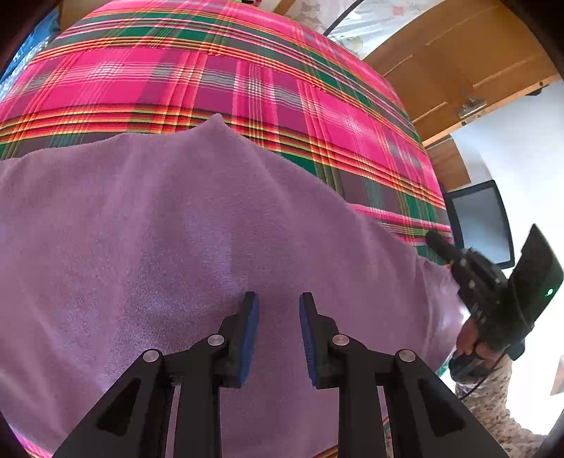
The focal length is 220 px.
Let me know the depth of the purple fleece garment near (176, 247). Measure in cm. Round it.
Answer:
About 11 centimetres.
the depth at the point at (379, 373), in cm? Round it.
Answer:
Estimated at 6 centimetres.
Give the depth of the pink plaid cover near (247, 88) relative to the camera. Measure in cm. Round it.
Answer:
Roughly 17 centimetres.
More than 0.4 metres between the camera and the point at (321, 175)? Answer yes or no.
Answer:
no
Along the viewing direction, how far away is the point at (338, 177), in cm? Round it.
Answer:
The camera is 19 centimetres from the point at (338, 177).
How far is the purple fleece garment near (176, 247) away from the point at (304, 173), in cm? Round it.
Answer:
The distance is about 10 centimetres.
